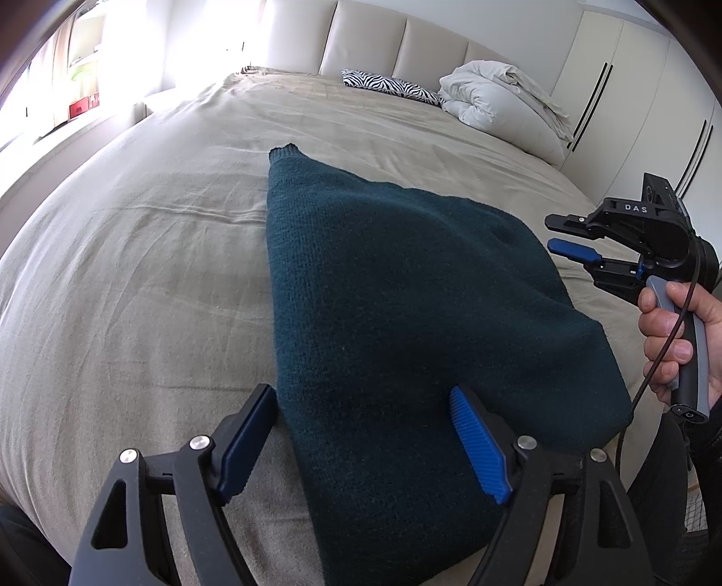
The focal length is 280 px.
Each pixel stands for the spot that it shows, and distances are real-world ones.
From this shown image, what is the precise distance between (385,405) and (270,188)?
0.507ft

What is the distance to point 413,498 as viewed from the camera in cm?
8.1

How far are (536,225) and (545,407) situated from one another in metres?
0.38

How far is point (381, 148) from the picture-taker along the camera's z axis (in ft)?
1.26

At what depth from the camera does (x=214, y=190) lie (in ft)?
0.67

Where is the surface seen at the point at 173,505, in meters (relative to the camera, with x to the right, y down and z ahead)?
(-0.079, 0.083, 0.073)

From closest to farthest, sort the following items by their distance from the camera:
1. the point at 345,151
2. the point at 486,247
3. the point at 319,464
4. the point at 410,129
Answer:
the point at 319,464
the point at 486,247
the point at 345,151
the point at 410,129

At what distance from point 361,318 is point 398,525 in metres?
0.08

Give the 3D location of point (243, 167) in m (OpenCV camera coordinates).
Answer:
(-0.121, -0.148, 0.242)

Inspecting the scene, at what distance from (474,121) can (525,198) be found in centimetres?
82.5

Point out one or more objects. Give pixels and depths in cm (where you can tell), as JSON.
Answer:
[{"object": "bed", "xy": [135, 280], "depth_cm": 12.9}, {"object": "padded cream headboard", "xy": [370, 40]}]

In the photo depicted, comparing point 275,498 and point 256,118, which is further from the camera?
point 256,118

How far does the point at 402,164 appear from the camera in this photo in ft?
1.18

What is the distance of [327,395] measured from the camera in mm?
94

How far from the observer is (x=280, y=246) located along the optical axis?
0.13 m

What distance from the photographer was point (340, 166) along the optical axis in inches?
11.55

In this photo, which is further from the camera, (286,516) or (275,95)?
(275,95)

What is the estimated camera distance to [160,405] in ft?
0.32
